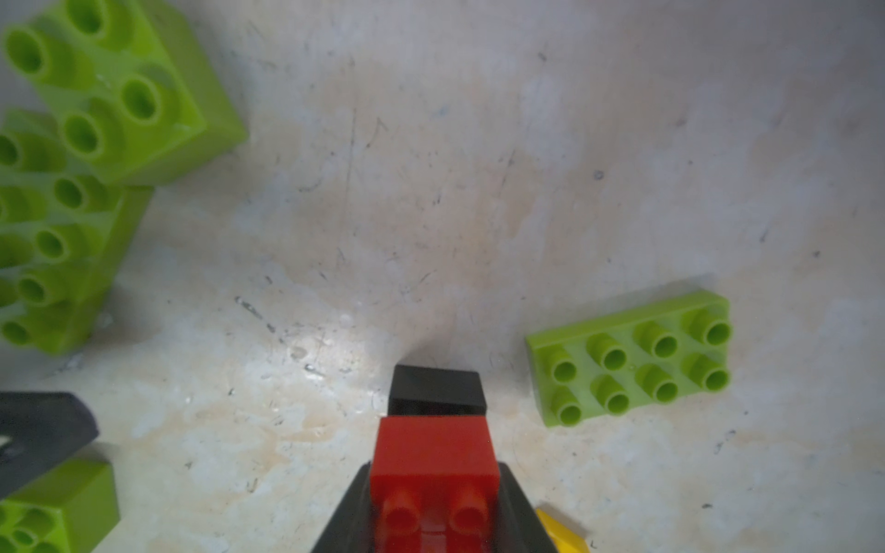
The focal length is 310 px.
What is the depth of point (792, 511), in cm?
14.0
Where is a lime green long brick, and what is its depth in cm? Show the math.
Position in the image: (613, 363)
Opposite edges: (534, 383), (730, 336)
Size in pixels = √((730 − 534)² + (383 − 336)²) = 202 px
Physical size ≈ 6.4 cm
Distance = focal length × physical size / size in pixels = 310 × 6.4 / 202 = 9.8 cm
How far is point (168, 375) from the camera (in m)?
0.114
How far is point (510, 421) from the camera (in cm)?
12.3
